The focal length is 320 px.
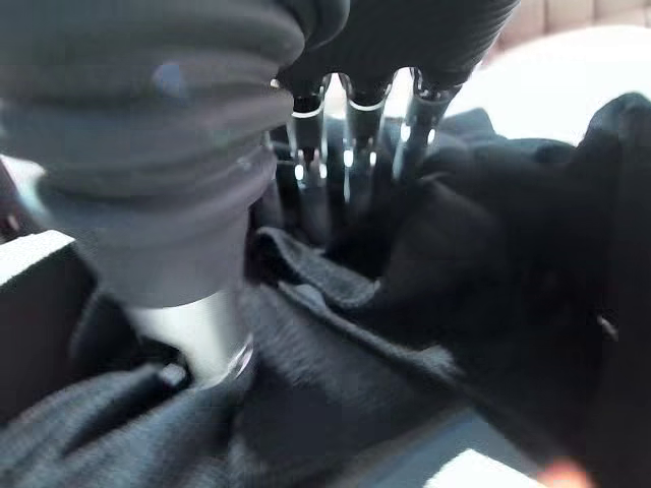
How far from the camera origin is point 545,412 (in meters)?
0.083

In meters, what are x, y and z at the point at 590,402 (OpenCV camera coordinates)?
(0.073, 0.037, 0.084)

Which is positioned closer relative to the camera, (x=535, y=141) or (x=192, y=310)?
(x=192, y=310)

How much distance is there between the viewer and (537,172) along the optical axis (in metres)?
0.108

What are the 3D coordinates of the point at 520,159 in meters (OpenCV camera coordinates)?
(0.073, -0.035, 0.113)

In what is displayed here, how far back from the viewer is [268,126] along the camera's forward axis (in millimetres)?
62

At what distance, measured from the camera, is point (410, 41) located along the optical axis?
0.072 meters

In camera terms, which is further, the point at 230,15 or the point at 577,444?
the point at 577,444

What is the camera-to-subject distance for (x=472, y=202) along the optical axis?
11.5 centimetres

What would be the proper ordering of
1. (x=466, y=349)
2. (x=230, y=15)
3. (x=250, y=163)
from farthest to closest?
(x=466, y=349) > (x=250, y=163) > (x=230, y=15)

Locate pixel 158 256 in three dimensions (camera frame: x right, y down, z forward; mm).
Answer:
(-31, 0, 65)

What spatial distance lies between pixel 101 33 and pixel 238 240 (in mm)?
42

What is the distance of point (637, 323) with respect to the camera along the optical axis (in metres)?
0.080

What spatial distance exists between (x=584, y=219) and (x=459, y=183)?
0.039 metres

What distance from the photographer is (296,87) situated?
0.091 m

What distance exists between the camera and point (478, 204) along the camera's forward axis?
114 mm

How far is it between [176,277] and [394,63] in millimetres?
73

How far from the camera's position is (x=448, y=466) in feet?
0.249

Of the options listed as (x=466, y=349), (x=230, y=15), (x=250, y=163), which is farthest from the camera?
(x=466, y=349)

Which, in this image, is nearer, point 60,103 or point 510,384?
point 60,103

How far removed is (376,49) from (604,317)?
0.312 feet

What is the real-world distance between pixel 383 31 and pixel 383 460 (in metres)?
0.095

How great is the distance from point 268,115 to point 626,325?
102 mm
